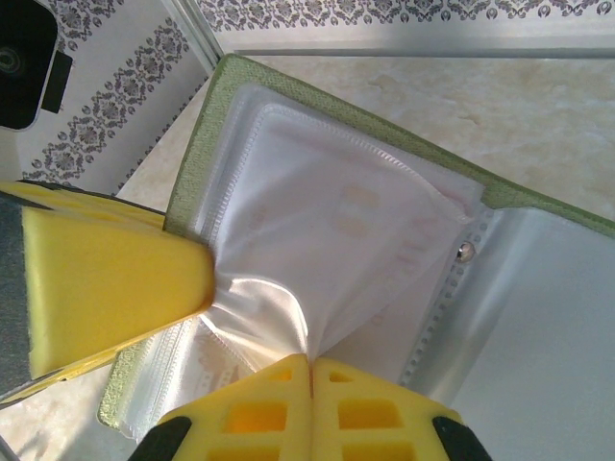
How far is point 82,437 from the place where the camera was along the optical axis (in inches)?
16.45

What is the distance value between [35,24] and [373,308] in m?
0.14

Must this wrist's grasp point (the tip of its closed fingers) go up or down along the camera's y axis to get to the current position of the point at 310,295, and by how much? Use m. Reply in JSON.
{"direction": "up", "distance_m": 0.021}

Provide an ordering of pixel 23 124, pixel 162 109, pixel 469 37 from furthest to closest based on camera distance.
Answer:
pixel 162 109 > pixel 469 37 > pixel 23 124

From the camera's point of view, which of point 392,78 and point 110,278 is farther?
point 392,78

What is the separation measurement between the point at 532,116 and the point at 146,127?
0.65 metres

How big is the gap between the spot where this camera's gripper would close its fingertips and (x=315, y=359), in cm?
0.9

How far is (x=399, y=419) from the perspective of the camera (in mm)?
64

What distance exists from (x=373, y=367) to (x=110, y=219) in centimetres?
7.5

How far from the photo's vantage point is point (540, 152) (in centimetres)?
40.8

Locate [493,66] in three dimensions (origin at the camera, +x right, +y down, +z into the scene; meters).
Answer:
(0.246, -0.223, 0.496)

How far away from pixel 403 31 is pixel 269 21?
9.70 inches

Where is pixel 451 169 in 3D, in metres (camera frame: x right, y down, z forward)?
(0.034, -0.015, 0.088)

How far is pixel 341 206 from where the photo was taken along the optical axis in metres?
0.09

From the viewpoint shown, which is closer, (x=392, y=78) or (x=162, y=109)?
(x=392, y=78)

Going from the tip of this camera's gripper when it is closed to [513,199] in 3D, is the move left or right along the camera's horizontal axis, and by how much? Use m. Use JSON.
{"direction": "right", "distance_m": 0.048}

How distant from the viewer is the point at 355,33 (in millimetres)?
607

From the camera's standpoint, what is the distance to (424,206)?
3.56 inches

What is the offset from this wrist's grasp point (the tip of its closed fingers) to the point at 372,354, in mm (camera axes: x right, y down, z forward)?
(16, -4, 5)

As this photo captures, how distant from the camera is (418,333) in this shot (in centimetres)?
9.9

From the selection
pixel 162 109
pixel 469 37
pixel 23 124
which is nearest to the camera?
pixel 23 124

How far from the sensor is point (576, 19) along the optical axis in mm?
449

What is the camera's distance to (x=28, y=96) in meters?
0.13

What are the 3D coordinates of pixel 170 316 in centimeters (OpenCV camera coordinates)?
(-3.1, 1.8, 8.5)

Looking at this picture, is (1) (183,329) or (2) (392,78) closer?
(1) (183,329)
